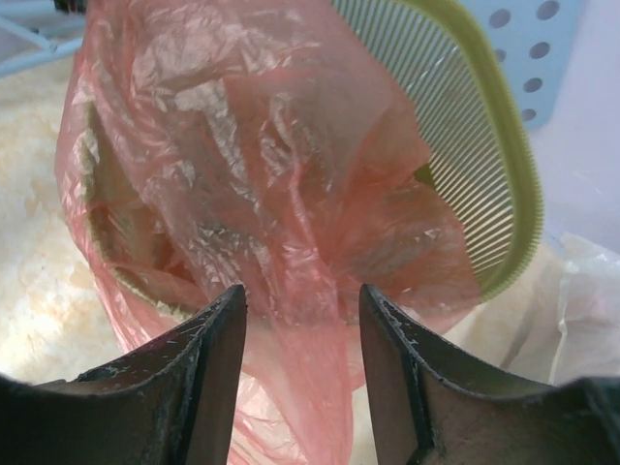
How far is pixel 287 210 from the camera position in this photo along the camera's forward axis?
182 millimetres

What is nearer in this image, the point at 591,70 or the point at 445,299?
the point at 445,299

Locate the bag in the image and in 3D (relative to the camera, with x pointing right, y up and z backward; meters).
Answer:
[270, 194], at (-0.017, 0.017, -0.185)

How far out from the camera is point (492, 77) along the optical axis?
0.269 meters

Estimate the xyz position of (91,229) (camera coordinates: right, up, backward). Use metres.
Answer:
(-0.099, 0.002, -0.190)

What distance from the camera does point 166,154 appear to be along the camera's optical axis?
0.195 metres

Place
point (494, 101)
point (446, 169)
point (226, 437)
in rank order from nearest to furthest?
point (226, 437)
point (494, 101)
point (446, 169)

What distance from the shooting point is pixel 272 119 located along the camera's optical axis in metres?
0.189

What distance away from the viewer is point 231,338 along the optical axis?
116 millimetres

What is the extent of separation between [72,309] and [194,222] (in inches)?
13.99

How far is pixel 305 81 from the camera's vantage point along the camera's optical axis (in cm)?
19.7

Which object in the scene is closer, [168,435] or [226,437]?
[168,435]

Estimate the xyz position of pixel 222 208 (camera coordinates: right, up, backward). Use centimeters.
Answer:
(-3.9, 1.1, -18.7)

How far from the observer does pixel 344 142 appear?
197mm

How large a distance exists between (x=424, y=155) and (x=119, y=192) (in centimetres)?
18.5

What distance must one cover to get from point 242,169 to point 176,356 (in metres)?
0.120

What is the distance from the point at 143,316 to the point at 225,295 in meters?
0.083

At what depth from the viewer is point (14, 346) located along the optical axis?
436 millimetres
